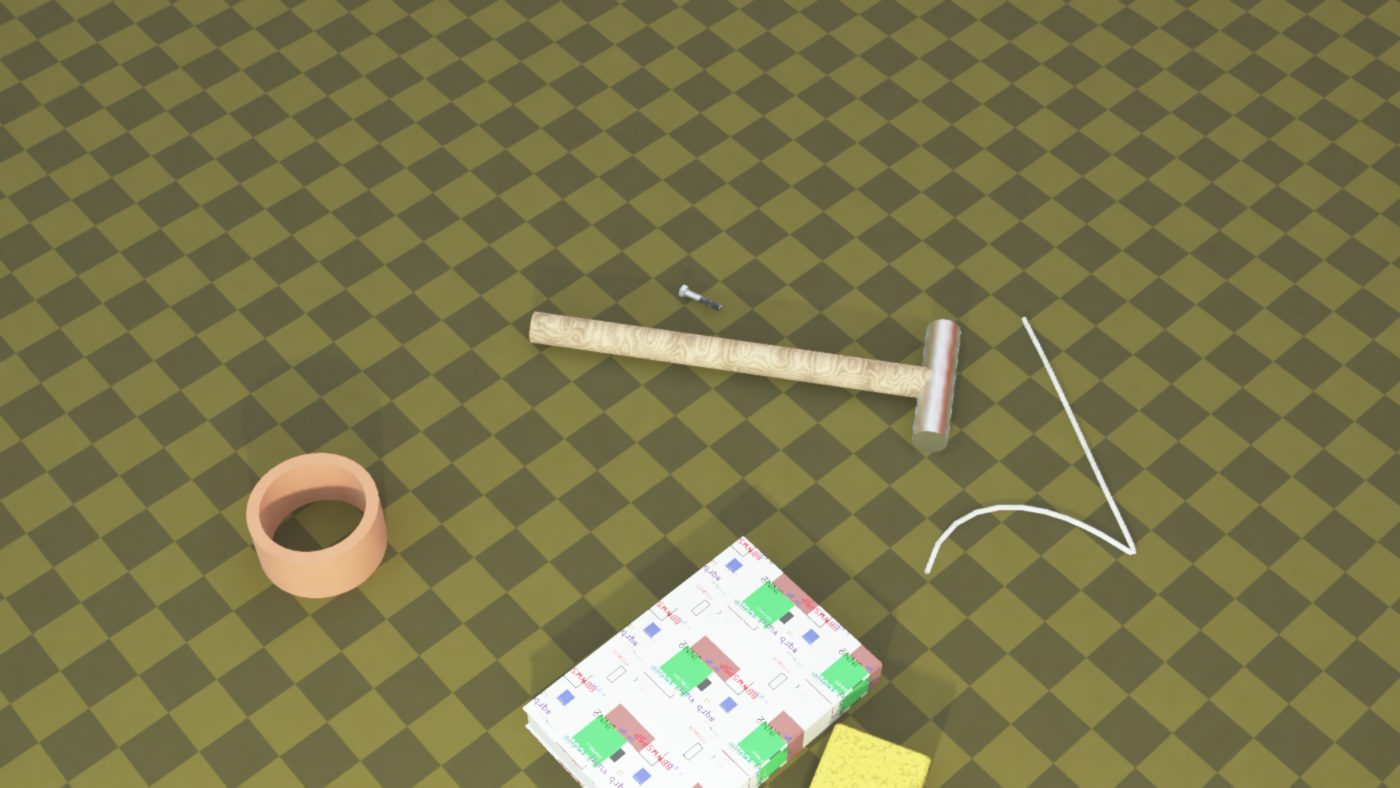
Could you work out the distance between the hammer at pixel (782, 363) and the spot at (1150, 482) in meters? No need to be exact.
0.3 m
What's the camera's distance to the hammer at pixel (782, 363)?
A. 1.4 m
B. 1.0 m
A. 1.4 m
Pick the nearer of the spot at (732, 463) and the spot at (358, 34).
A. the spot at (732, 463)
B. the spot at (358, 34)
A. the spot at (732, 463)
For the spot at (118, 728) and the bolt at pixel (699, 298), which is farther from the camera?
A. the bolt at pixel (699, 298)
B. the spot at (118, 728)
A. the bolt at pixel (699, 298)
Estimate how far the spot at (623, 639) lies from the bolt at pixel (699, 298) in the physical scene.
A. 0.3 m
B. 0.2 m
A. 0.3 m
Determine the distance from the spot at (894, 630) to the spot at (118, 728).
A. 0.3 m
B. 0.5 m
B. 0.5 m
